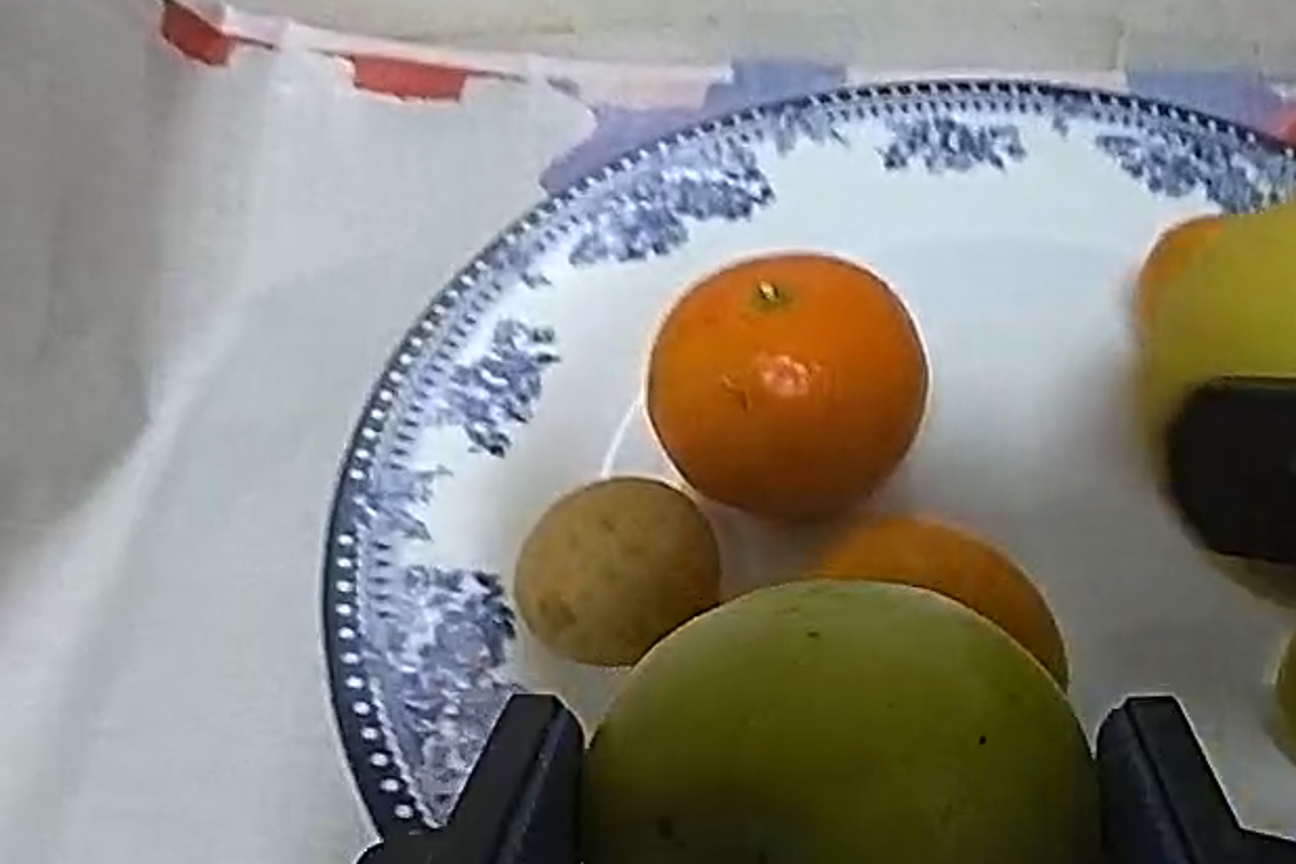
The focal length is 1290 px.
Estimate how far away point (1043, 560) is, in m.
0.196
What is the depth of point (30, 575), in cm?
19.4
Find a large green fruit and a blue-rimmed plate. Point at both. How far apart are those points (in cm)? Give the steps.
Large green fruit: pixel (835, 785), depth ≈ 10.1 cm
Blue-rimmed plate: pixel (1011, 208), depth ≈ 25.2 cm
Difference across the image ≈ 7.7 cm
Depth difference = 25.2 − 10.1 = 15.1 cm
Total distance = √(difference across the image² + depth difference²) = √(7.7² + 15.1²) = 16.9 cm
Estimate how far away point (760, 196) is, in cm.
24.9
